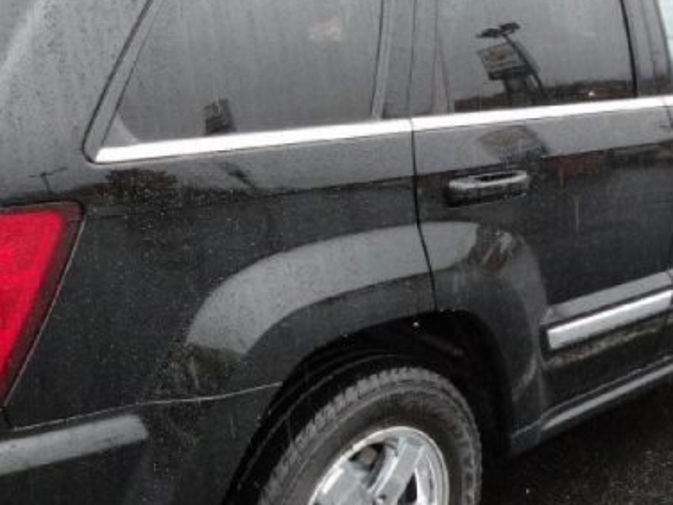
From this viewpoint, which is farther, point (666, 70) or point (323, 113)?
point (666, 70)

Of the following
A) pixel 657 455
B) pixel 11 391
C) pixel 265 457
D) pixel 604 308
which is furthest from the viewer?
pixel 657 455

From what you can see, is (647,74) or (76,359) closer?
(76,359)

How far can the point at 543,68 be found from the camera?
2.84 metres

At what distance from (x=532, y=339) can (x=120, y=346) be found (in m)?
1.25

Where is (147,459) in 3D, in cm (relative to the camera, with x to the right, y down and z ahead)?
(-38, 41, 205)

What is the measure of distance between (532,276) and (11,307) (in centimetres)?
142

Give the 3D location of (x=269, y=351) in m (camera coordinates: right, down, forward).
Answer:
(-0.14, 0.21, 2.15)

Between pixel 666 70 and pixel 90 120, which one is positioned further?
pixel 666 70

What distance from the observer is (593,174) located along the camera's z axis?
9.53ft

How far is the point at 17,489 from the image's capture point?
1.91m

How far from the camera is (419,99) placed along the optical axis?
249 centimetres

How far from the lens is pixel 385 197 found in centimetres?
236

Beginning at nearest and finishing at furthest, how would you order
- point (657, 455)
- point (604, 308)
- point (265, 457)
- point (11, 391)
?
point (11, 391)
point (265, 457)
point (604, 308)
point (657, 455)

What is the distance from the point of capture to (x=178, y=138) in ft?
6.72

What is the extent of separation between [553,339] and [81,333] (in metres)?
1.45

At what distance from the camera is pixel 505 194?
2638mm

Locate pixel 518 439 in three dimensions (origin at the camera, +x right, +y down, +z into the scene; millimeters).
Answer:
(503, 520, 2908)

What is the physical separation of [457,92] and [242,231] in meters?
0.76

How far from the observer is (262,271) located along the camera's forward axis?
2148 millimetres

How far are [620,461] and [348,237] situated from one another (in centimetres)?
195

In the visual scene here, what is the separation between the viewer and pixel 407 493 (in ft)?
8.74

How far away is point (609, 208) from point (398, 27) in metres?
0.90
